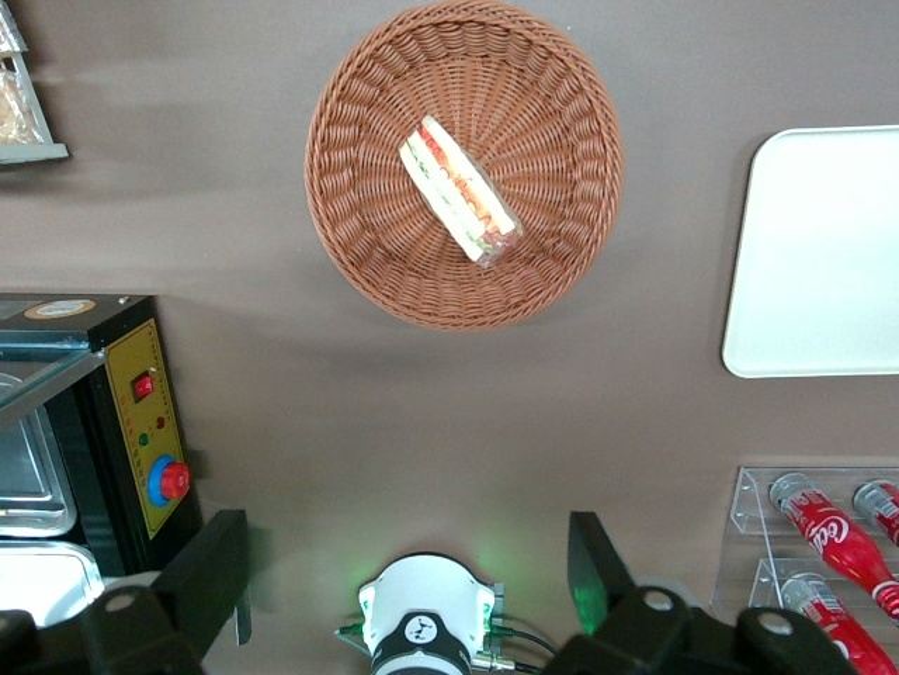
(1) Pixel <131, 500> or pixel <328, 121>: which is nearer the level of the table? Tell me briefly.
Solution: Of pixel <131, 500> and pixel <328, 121>, pixel <328, 121> is lower.
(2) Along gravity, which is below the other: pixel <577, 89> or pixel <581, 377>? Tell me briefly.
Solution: Of pixel <577, 89> and pixel <581, 377>, pixel <581, 377> is lower.
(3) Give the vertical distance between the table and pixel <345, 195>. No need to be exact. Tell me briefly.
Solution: Measured up from the table, pixel <345, 195> is at 2 cm.
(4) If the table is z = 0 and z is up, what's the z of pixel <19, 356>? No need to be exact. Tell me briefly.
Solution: Pixel <19, 356> is 12 cm above the table.
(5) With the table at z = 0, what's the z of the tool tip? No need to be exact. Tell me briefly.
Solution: The fingertips are 45 cm off the table.
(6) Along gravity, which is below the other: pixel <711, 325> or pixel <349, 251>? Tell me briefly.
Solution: The one that's lower is pixel <711, 325>.
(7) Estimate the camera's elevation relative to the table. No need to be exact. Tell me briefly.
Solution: The camera is 58 cm above the table.
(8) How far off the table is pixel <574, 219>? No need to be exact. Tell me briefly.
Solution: Measured up from the table, pixel <574, 219> is at 3 cm.
